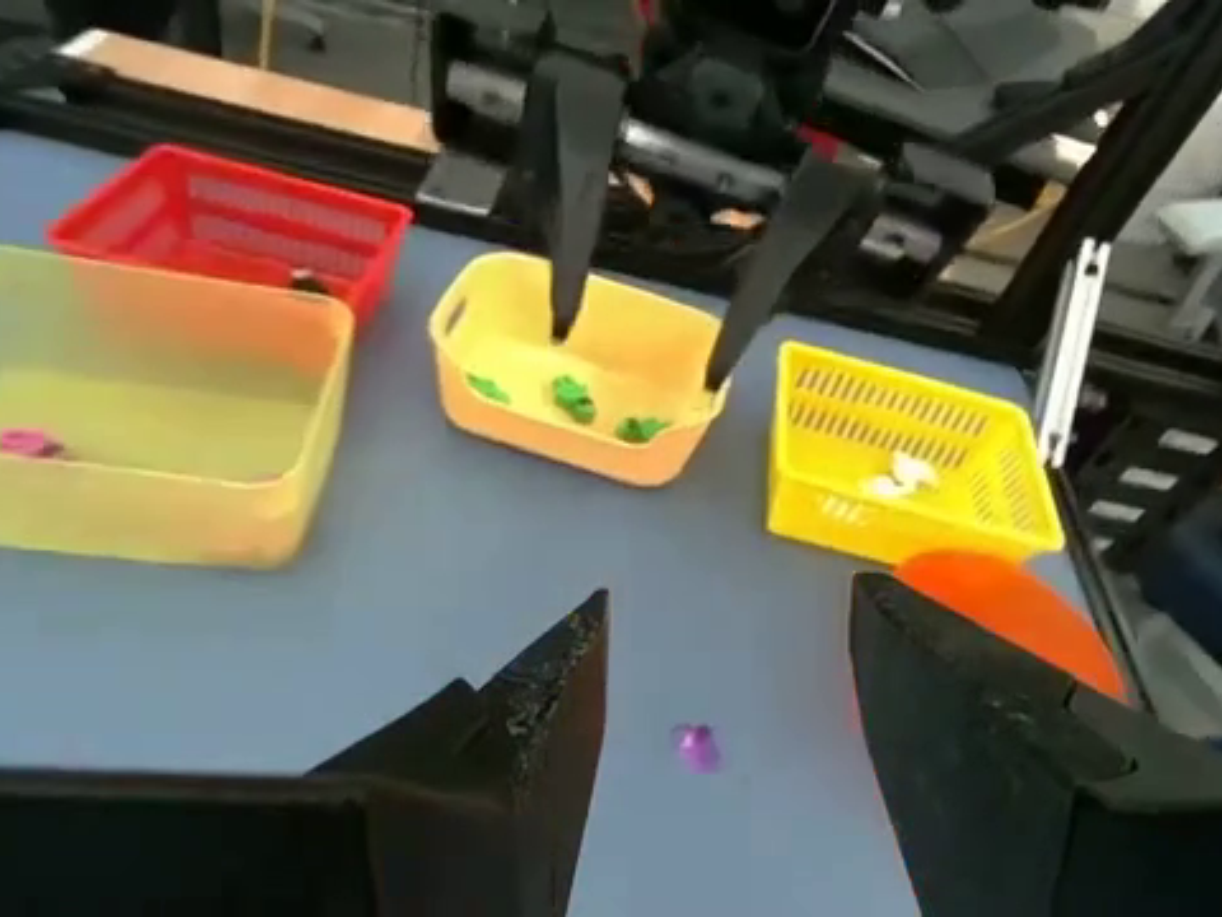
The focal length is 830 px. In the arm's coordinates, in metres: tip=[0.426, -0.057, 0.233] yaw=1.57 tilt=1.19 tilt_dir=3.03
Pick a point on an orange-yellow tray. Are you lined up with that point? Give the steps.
Orange-yellow tray: pixel (581, 383)
Where the gripper would land if lowered vertically: below the image
Gap right in the image ≈ 0.012 m
Gap up in the image ≈ 0.326 m
Image right, in the arm's axes = (cos(yaw), sin(yaw)) = (cos(1.57), sin(1.57)) = (0.001, 1.000)
Image up, in the arm's axes = (-sin(yaw), cos(yaw)) = (-1.000, 0.001)
Move = gap right · image right + gap up · image up = 0.012 · (0.001, 1.000) + 0.326 · (-1.000, 0.001) = (-0.326, 0.012) m
New position = tip + move = (0.426, -0.057) + (-0.326, 0.012) = (0.100, -0.045) m
Length of the move = √((-0.326)² + 0.012²) = 0.326 m
Lined up (within 0.02 m)? 0.326 ≥ 0.02, so no
